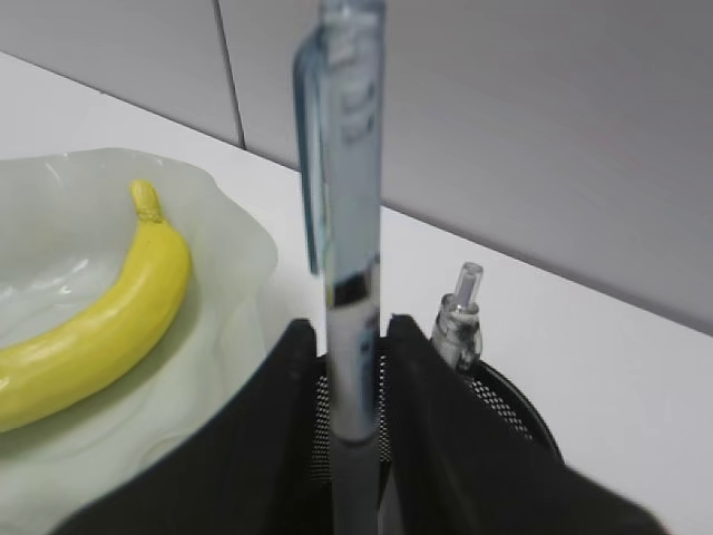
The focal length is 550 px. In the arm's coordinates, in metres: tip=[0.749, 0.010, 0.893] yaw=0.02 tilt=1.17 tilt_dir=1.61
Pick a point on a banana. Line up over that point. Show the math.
Banana: pixel (50, 370)
Where the gripper would land: (353, 362)
Error right in the picture: about -0.123 m
Error up in the picture: about 0.052 m
Picture right, in the arm's axes = (cos(yaw), sin(yaw)) = (cos(0.02), sin(0.02)) = (1.000, 0.020)
Picture up, in the arm's axes = (-sin(yaw), cos(yaw)) = (-0.020, 1.000)
Move = error right * picture right + error up * picture up = -0.123 * (1.000, 0.020) + 0.052 * (-0.020, 1.000) = (-0.124, 0.050) m
New position = tip + move = (0.749, 0.010) + (-0.124, 0.050) = (0.625, 0.060) m
Length of the move = sqrt((-0.124)^2 + 0.050^2) = 0.134 m
Already lined up (within 0.02 m)? 0.134 >= 0.02, so no
